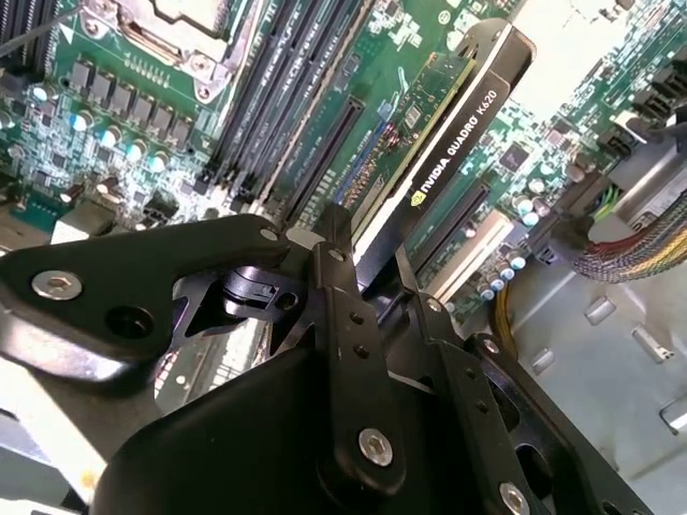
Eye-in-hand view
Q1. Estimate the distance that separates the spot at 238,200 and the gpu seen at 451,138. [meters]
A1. ~0.133 m

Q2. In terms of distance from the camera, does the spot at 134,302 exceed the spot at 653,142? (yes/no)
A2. No.

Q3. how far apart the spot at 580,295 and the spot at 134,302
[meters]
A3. They're about 0.216 m apart.

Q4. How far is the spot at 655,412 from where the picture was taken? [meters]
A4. Maybe 0.160 m.

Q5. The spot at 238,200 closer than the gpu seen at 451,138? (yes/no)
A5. No.

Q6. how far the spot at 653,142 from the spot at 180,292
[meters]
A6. 0.229 m or so.

